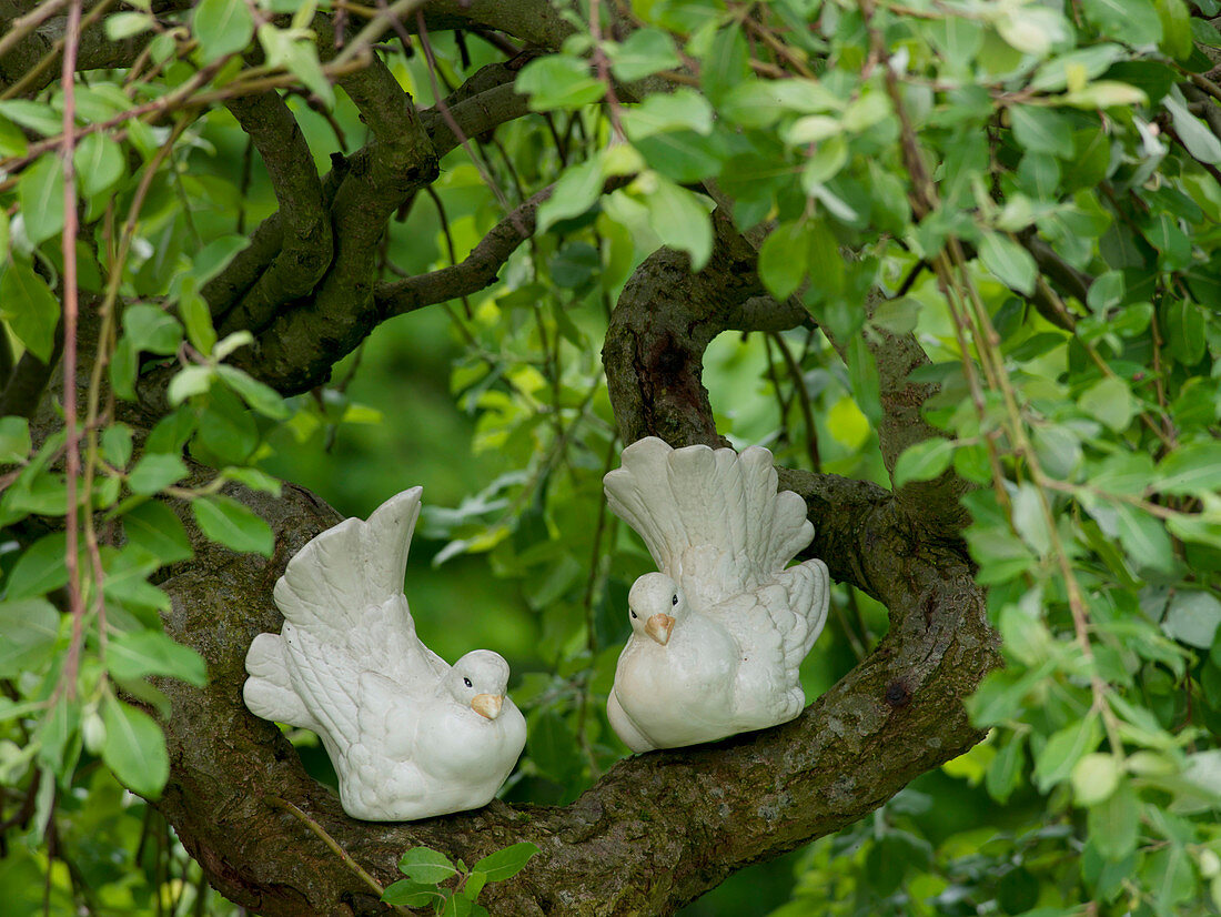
Taking depth into account, the reclining white dove figurine at [381, 677] and the surface at [725, 686] are 194 millimetres apart.
Taking depth into account, the surface at [221, 612] and the surface at [1138, 231] are 550 millimetres apart.
The image puts the reclining white dove figurine at [381, 677] at a depth of 1040 millimetres.
